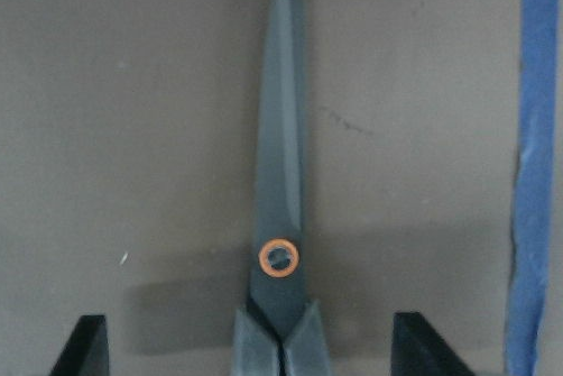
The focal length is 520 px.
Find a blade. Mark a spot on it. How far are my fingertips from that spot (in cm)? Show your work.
Where the fingertips would meet: at (247, 369), depth: about 16.0 cm
Blade: at (277, 296), depth: about 14.6 cm
Forward = object depth - fingertip depth = 14.6 - 16.0 = -1.4 cm
Right of the fingertips: about 0.7 cm
Down from the fingertips: about -2.6 cm
Total distance = sqrt(forward^2 + right^2 + down^2) = sqrt((-1.4)^2 + 0.7^2 + (-2.6)^2) = 3.0 cm
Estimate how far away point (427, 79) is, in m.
0.139
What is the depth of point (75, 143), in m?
0.142
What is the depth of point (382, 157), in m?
0.142
